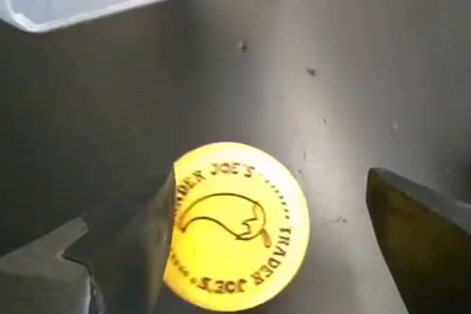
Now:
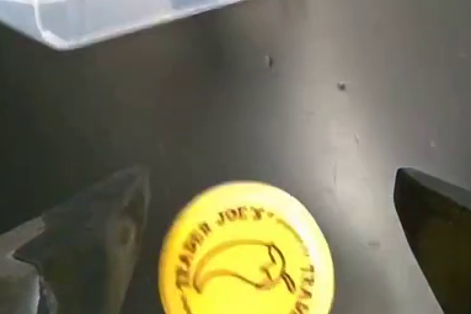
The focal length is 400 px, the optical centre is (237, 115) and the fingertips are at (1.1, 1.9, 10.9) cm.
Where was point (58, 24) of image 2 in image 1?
[29, 6]
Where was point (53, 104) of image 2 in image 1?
[26, 87]
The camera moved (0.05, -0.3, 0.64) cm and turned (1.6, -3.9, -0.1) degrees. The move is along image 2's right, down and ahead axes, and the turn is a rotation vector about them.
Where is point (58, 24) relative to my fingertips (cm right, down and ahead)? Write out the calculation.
In image 1: (29, 6)
Lens distortion: small
Without the rotation = (29, 6) rotated by (-1.6, 3.9, 0.1) degrees = (64, 21)
Disparity in x = 64 − 58 = 6 px, too small to triangulate
Estimated depth ≈ 20.6 cm
Right of the camera = (x − centre x) × depth ÷ focal length = (58 − 237) × 20.6 ÷ 400 = -9.2 cm
Down from the camera = (y − centre y) × depth ÷ focal length = (24 − 115) × 20.6 ÷ 400 = -4.7 cm
Offset = (right, down, depth) − fingertips = (-9.2, -4.7, 20.6) − (1.1, 1.9, 10.9) = (-10.3, -6.6, 9.7) cm
Between the fingers? no
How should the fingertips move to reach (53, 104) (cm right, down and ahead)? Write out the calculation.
In image 1: (26, 87)
Lens distortion: small
Without the rotation = (26, 87) rotated by (-1.6, 3.9, 0.1) degrees = (60, 99)
Disparity in x = 60 − 53 = 7 px, too small to triangulate
Estimated depth ≈ 24.6 cm
Right of the camera = (x − centre x) × depth ÷ focal length = (53 − 237) × 24.6 ÷ 400 = -11.3 cm
Down from the camera = (y − centre y) × depth ÷ focal length = (104 − 115) × 24.6 ÷ 400 = -0.7 cm
Offset = (right, down, depth) − fingertips = (-11.3, -0.7, 24.6) − (1.1, 1.9, 10.9) = (-12.4, -2.6, 13.7) cm
Between the fingers? no
